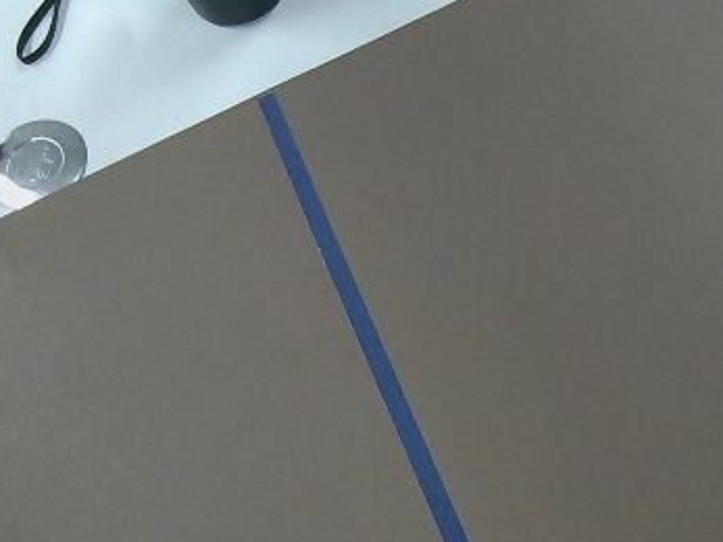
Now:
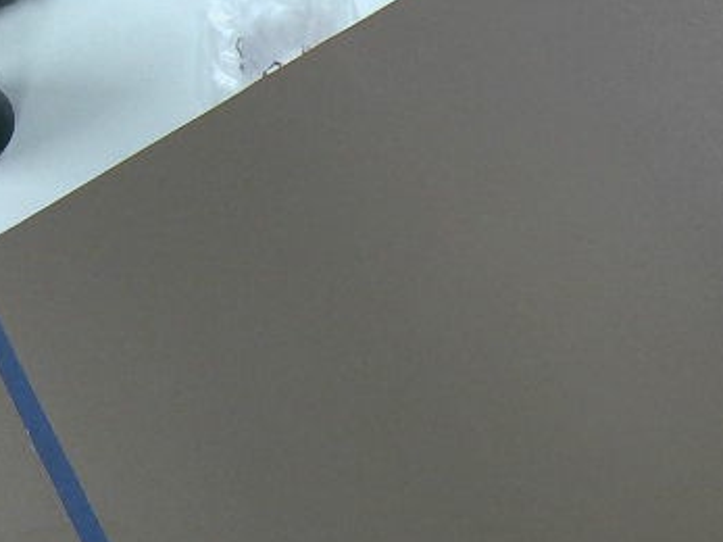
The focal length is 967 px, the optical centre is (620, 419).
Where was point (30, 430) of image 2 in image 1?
[321, 247]
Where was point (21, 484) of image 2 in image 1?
[312, 293]
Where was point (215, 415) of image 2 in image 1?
[487, 254]
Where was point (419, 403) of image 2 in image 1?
[672, 266]
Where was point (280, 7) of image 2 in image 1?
out of view
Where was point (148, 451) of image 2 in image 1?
[426, 278]
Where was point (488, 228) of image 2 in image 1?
out of view
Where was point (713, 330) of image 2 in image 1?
out of view
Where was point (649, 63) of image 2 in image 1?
out of view
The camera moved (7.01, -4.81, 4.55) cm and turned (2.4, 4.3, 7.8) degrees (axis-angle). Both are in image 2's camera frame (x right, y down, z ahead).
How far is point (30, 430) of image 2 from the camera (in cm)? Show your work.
In image 1: (321, 247)
Lens distortion: small
Corrected for the turn = (321, 247) rotated by (-2.4, -4.3, -7.8) degrees = (223, 332)
Disparity in x = 223 - 30 = 193 px
Pixels from centre = 223 - 620 = -397 px
Depth = (focal length * move right - pixels from centre * move ahead) / disparity = (967 * 7.01 - (-397) * 4.55) / 193 = (6778.67 - (-1806.35)) / 193 = 8585.02 / 193 = 44.5 cm
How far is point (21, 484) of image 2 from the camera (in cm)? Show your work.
In image 1: (312, 293)
Lens distortion: small
Corrected for the turn = (312, 293) rotated by (-2.4, -4.3, -7.8) degrees = (219, 380)
Disparity in x = 219 - 21 = 198 px
Pixels from centre = 219 - 620 = -401 px
Depth = (focal length * move right - pixels from centre * move ahead) / disparity = (967 * 7.01 - (-401) * 4.55) / 198 = (6778.67 - (-1824.55)) / 198 = 8603.22 / 198 = 43.5 cm
